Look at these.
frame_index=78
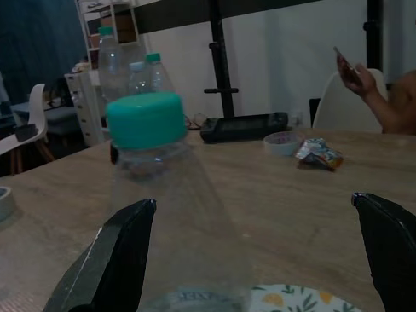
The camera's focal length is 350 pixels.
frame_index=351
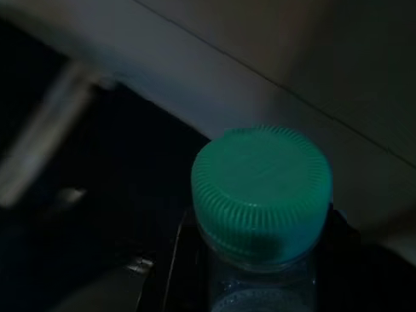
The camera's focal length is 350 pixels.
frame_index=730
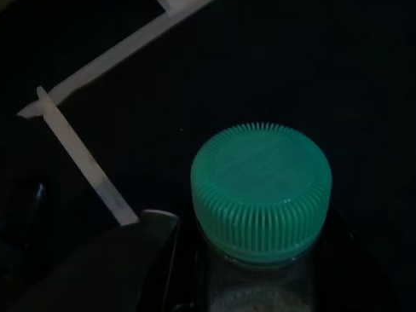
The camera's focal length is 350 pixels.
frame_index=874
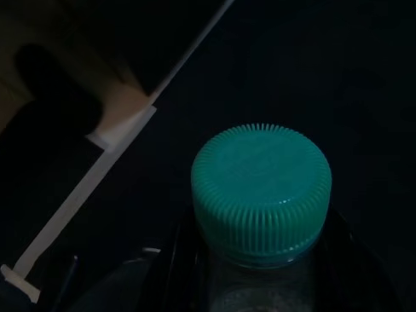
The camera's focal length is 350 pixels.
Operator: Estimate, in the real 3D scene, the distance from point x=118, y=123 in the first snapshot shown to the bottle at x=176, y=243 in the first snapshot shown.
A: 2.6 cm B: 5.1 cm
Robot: B
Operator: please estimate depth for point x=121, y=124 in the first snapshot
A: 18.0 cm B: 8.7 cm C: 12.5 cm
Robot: C
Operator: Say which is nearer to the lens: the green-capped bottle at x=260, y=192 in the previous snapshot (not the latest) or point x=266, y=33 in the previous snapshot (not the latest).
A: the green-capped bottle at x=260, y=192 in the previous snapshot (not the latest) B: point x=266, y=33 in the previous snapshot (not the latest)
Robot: A
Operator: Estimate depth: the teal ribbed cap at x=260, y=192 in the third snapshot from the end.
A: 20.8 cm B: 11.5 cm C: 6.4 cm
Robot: C
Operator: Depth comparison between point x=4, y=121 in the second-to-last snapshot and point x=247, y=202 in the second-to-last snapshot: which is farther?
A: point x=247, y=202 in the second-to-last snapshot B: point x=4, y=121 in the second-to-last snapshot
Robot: B
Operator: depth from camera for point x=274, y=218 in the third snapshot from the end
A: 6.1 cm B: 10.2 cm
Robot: A
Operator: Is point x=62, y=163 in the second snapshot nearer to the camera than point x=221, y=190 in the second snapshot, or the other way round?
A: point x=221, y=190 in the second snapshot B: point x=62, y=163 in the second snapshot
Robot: A
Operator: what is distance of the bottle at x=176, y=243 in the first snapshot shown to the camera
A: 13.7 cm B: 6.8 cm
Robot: A
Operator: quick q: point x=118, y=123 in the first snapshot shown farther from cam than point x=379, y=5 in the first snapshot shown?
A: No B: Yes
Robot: A
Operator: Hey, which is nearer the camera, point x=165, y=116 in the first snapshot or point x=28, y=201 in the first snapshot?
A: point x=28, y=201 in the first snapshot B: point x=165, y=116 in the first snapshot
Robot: B
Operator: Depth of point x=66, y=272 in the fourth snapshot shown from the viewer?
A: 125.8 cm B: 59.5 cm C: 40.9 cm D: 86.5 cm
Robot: B
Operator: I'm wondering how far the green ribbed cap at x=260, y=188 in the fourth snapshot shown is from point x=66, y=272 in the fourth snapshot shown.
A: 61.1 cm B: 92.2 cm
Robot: A
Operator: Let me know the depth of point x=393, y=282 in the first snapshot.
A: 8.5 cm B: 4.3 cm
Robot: A
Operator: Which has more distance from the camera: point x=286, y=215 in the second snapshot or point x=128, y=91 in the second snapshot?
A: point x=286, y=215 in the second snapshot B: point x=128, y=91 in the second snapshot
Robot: B
